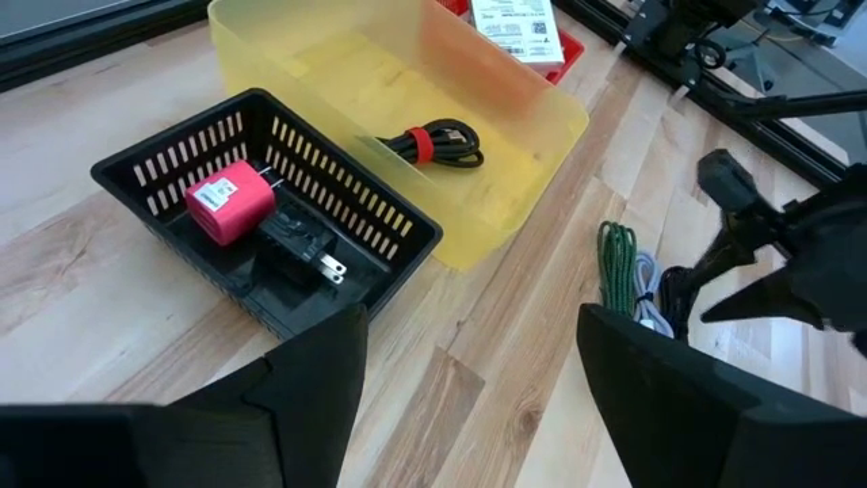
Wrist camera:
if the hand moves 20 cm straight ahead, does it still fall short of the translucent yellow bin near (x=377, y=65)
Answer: Yep
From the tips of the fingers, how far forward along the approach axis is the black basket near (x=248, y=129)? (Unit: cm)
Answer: 20.1
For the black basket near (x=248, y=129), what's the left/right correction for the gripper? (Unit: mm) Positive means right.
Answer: -135
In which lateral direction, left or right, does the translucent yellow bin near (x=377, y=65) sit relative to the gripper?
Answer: left
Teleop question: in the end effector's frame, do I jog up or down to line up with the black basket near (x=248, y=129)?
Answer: up
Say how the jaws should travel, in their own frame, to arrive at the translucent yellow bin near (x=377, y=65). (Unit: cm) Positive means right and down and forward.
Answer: -6.8, -7.6, 35.7
